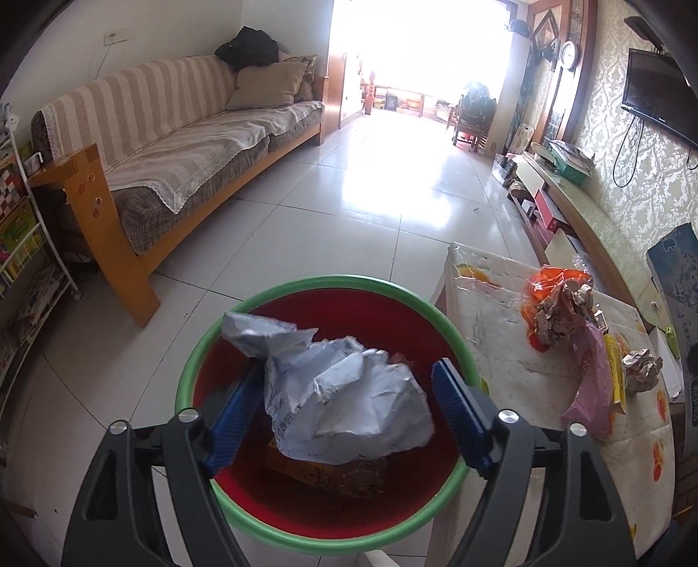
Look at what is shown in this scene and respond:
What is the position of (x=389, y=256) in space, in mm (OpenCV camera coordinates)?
(158, -148, 1040)

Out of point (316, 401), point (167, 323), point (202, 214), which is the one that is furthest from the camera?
point (202, 214)

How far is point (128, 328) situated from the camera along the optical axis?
670mm

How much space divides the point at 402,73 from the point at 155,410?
4.826 metres

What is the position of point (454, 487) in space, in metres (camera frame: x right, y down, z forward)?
(0.074, 0.136, 0.141)

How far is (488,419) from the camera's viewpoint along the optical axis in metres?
0.068

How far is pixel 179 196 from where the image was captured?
66.2cm

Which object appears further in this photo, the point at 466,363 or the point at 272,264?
the point at 272,264

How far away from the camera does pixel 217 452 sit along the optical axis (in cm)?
6.1

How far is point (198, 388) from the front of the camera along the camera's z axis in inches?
6.99

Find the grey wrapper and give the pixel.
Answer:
(345, 393)

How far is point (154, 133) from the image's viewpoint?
2.897 ft

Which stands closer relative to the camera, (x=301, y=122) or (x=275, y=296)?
(x=275, y=296)

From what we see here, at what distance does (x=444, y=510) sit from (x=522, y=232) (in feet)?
5.439

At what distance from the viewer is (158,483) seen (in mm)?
401

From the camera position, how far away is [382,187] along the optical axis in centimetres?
146.3

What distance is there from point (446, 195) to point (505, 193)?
0.709 metres

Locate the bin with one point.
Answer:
(325, 288)

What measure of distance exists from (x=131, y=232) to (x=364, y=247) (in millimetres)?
836
